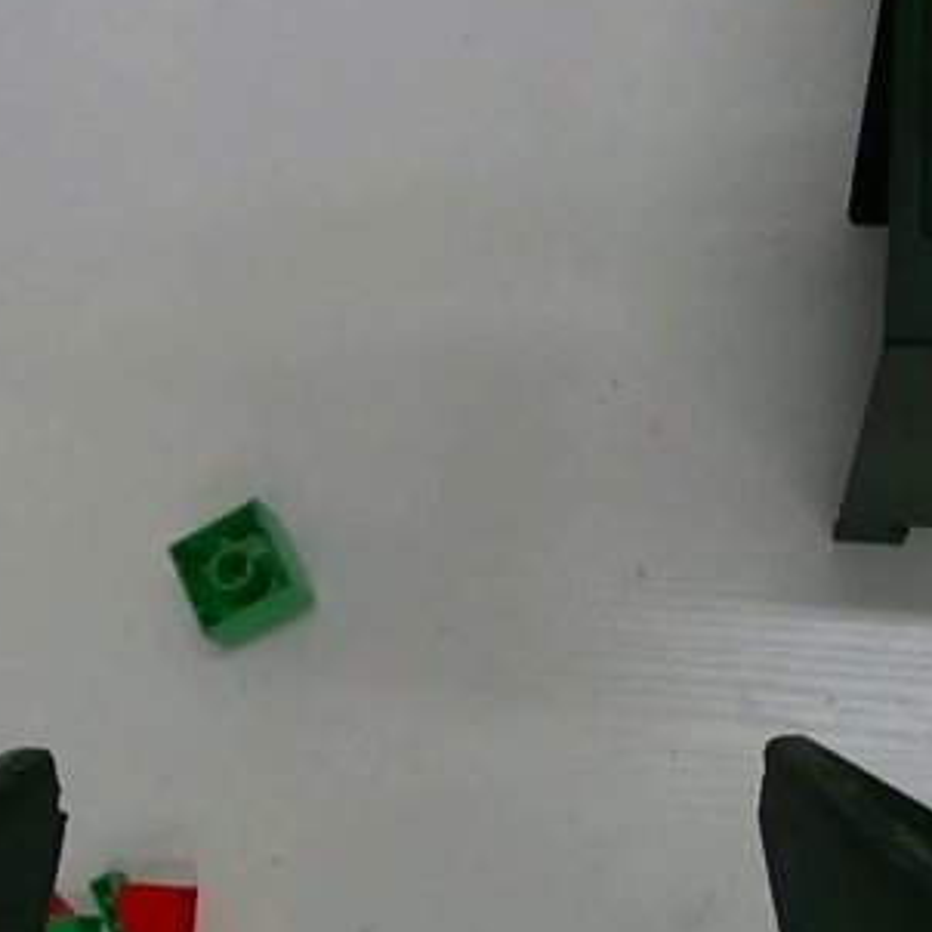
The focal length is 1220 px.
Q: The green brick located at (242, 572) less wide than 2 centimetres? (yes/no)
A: no
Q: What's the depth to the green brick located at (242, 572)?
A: 37.0 centimetres
